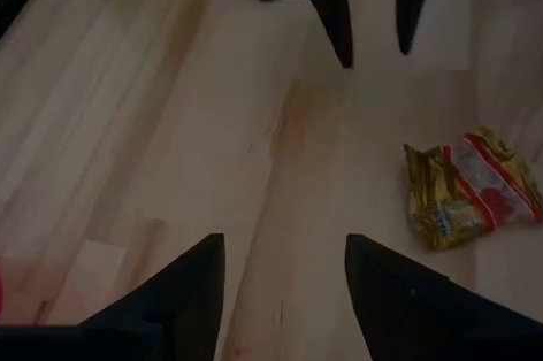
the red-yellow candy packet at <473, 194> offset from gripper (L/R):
right: 12.7 cm
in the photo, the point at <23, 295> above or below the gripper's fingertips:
below
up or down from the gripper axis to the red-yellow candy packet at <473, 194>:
down
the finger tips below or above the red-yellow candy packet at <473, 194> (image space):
below
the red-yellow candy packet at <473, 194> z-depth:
23.3 cm
